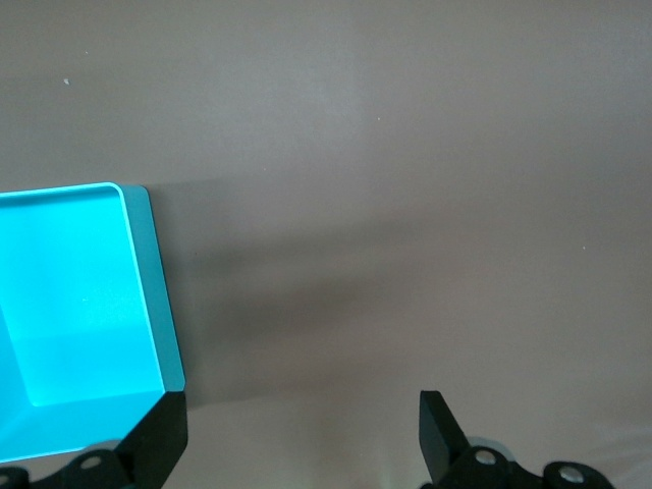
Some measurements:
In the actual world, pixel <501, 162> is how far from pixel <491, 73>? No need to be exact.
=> Roughly 12 cm in a straight line.
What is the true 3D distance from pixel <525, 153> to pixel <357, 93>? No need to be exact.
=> 25 cm
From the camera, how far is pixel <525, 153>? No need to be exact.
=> Around 56 cm.
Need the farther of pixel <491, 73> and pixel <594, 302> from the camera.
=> Pixel <594, 302> is further away.
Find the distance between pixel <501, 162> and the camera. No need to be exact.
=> Pixel <501, 162> sits about 56 cm away.
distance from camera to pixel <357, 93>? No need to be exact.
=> Looks like 52 cm.
